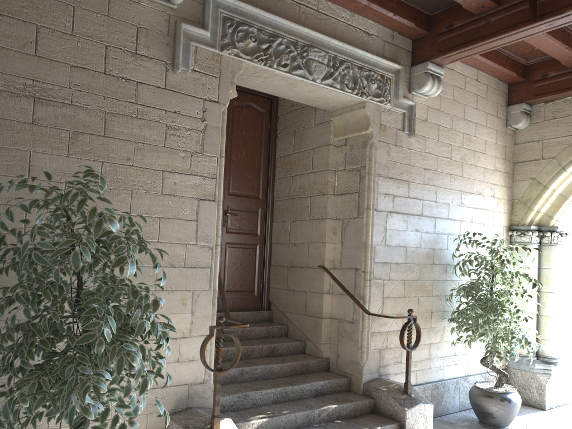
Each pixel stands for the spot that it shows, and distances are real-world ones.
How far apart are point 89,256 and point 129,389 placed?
0.56m

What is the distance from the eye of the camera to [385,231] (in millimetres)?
3902

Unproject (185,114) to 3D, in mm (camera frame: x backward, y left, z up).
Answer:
(-2891, 586, 721)

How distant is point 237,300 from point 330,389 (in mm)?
1225

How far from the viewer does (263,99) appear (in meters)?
4.66

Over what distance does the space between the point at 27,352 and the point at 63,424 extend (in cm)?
94

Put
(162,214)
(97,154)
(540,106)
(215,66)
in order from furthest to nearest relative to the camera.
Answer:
(540,106)
(215,66)
(162,214)
(97,154)

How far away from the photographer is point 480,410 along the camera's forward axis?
403 centimetres

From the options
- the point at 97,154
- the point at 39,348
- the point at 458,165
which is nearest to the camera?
the point at 39,348

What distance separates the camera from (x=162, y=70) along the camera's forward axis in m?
2.81

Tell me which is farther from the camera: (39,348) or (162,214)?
(162,214)

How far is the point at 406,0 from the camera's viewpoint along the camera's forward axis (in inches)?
149

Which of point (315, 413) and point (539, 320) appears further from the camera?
point (539, 320)

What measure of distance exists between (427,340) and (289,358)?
1212mm

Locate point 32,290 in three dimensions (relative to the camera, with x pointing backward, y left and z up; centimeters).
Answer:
(-173, 89, -18)

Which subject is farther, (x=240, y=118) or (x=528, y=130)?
(x=528, y=130)

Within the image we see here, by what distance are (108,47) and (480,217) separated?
355 cm

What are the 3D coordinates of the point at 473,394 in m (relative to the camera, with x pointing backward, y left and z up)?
(-4.09, -1.55, -1.30)

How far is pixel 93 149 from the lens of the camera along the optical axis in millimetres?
2580

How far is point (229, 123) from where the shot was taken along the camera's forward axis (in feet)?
14.5

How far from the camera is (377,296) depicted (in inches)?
152

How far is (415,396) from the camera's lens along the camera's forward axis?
358 cm

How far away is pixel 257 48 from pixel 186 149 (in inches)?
33.8
